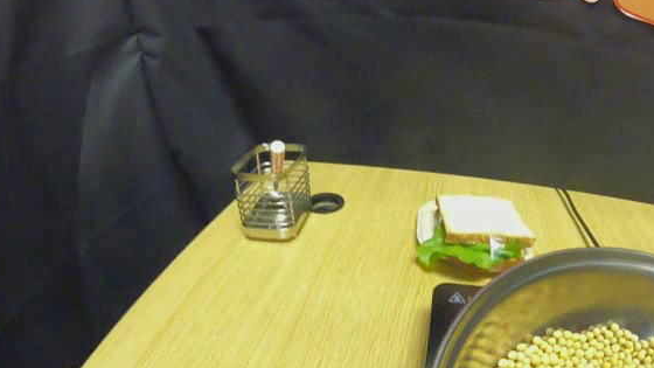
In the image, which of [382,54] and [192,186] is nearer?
[382,54]

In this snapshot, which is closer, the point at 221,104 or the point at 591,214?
the point at 591,214

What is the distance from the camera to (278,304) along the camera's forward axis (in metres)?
0.352

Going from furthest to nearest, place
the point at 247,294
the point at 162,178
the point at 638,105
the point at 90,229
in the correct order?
1. the point at 162,178
2. the point at 90,229
3. the point at 638,105
4. the point at 247,294

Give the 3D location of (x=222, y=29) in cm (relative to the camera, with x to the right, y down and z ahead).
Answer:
(-21.1, -34.8, 65.7)

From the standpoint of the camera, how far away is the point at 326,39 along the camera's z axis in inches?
24.12

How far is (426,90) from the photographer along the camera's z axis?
0.609 metres

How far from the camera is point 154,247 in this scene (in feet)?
2.219

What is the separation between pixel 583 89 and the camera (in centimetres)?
50.0

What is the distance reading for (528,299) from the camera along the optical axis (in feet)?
0.704

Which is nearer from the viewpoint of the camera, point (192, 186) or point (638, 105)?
point (638, 105)

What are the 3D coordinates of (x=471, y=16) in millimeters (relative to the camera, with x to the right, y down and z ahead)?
(216, -317, 517)

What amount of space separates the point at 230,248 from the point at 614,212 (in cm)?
61.0

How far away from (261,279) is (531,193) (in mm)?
468

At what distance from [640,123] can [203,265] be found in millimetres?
722

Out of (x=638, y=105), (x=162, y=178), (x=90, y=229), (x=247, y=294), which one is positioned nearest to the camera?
(x=247, y=294)

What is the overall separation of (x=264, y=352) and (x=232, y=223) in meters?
0.242

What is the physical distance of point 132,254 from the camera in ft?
2.101

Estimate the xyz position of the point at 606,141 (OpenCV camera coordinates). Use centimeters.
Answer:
(48.1, -10.8, 52.0)

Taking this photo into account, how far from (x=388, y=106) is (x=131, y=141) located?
479mm

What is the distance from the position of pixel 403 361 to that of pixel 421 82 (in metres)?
0.503

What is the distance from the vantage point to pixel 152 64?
0.647 metres

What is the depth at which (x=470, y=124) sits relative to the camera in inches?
24.06
